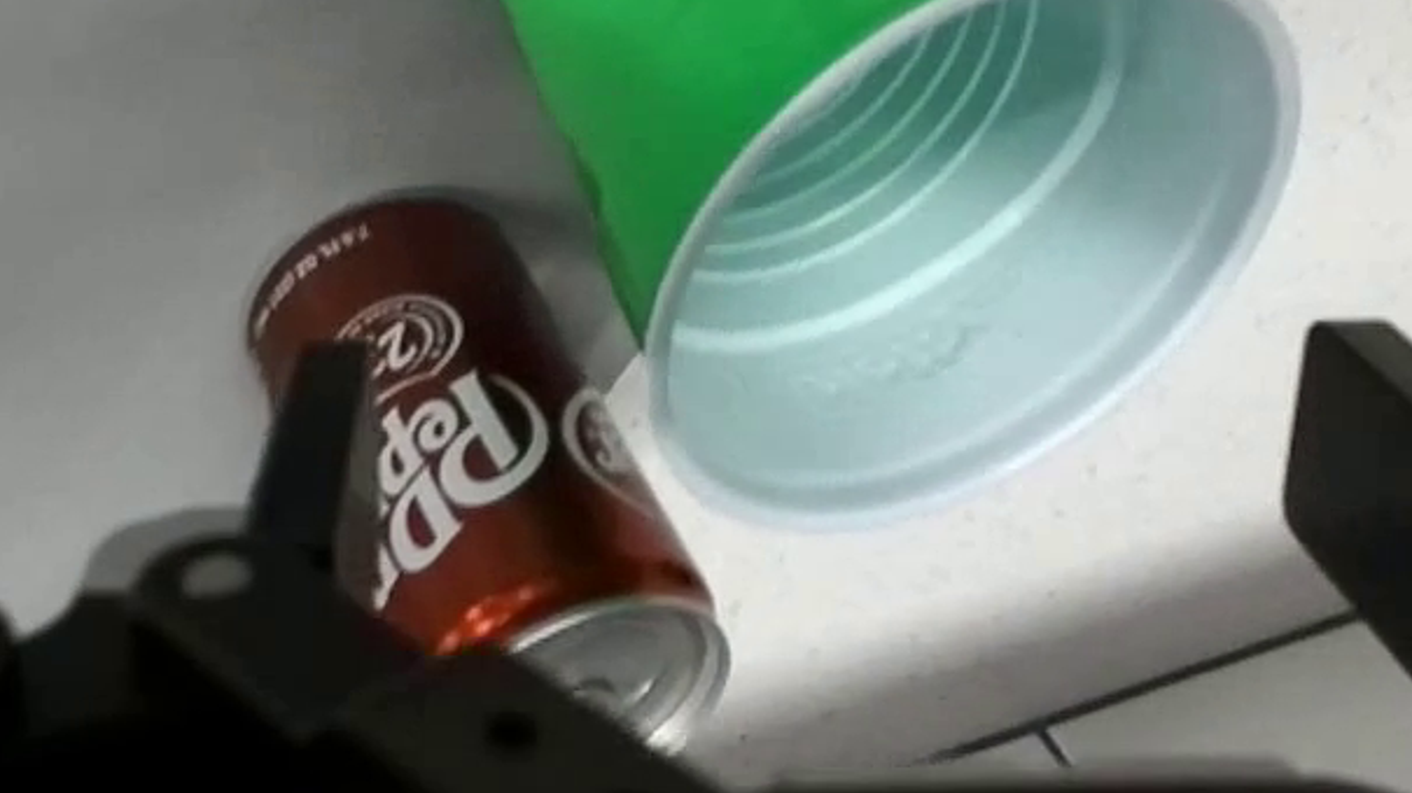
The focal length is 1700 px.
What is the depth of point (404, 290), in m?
0.304
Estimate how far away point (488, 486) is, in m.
0.270
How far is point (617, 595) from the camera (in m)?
0.258
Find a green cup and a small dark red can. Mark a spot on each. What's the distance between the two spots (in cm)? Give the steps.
Green cup: pixel (930, 113), depth ≈ 25.9 cm
Small dark red can: pixel (514, 549), depth ≈ 26.2 cm
Difference in the image plane ≈ 9.2 cm
Depth difference = 26.2 - 25.9 = 0.3 cm
Distance = √(difference in the image plane² + depth difference²) = √(9.2² + 0.3²) = 9.2 cm
